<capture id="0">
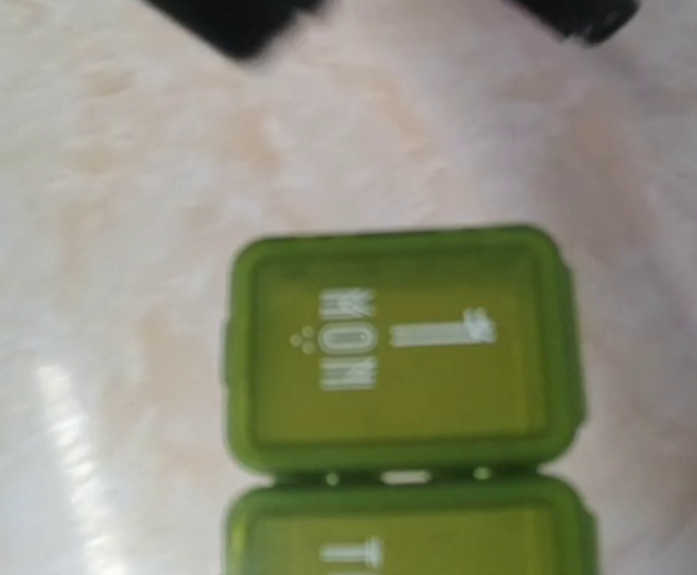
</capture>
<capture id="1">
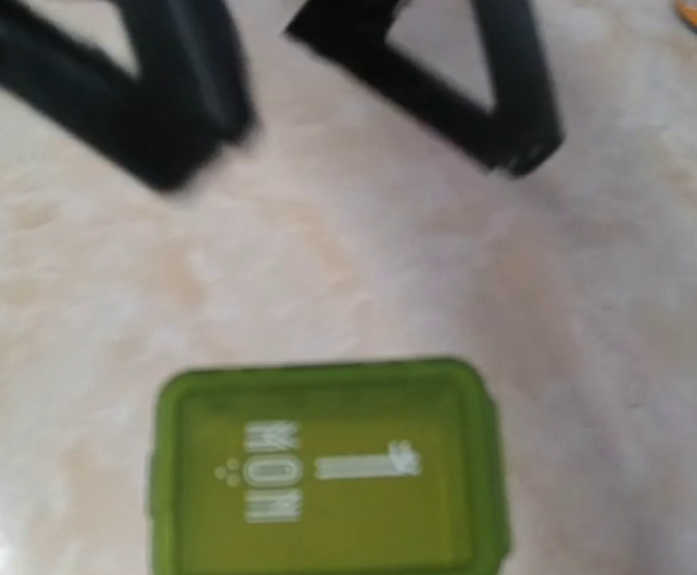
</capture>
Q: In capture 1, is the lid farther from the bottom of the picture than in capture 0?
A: no
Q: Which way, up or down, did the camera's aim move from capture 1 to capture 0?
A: down
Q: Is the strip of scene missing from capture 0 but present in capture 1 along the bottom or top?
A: top
